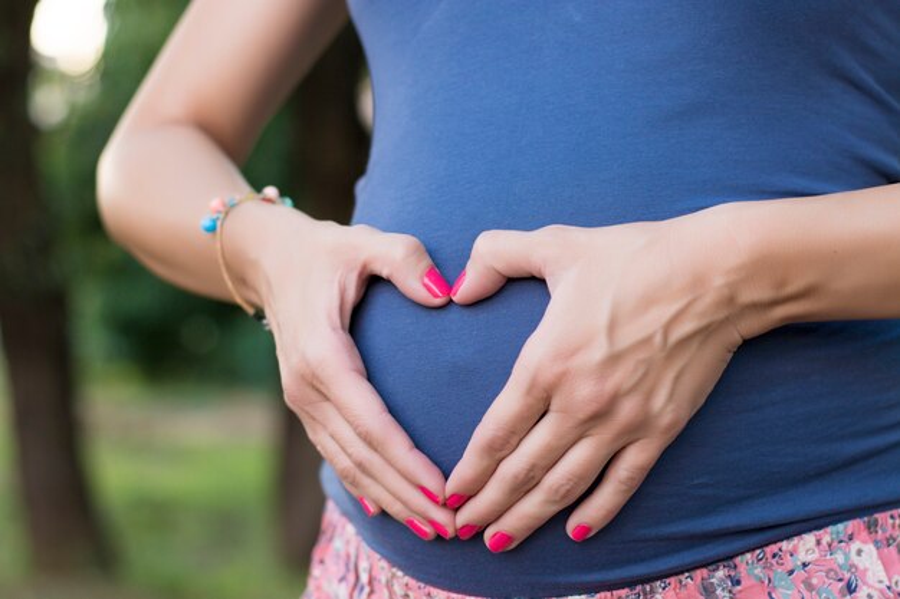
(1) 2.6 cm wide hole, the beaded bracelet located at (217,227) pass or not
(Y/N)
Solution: N
